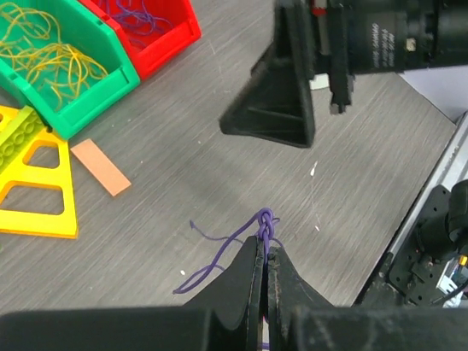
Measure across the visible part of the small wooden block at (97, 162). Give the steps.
Real size ≈ 7.4 cm
Edges: (79, 143), (122, 189)
Size in pixels = √((122 - 79)² + (189 - 143)²) = 63 px
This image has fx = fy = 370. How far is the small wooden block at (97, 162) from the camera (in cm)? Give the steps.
Distance = focal length × real size / size in pixels = 370 × 7.4 / 63 = 43.5 cm
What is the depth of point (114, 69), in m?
0.45
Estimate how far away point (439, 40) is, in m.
0.23
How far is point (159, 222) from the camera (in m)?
0.44
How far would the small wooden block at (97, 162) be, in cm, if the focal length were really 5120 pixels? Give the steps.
Distance = focal length × real size / size in pixels = 5120 × 7.4 / 63 = 601.4 cm
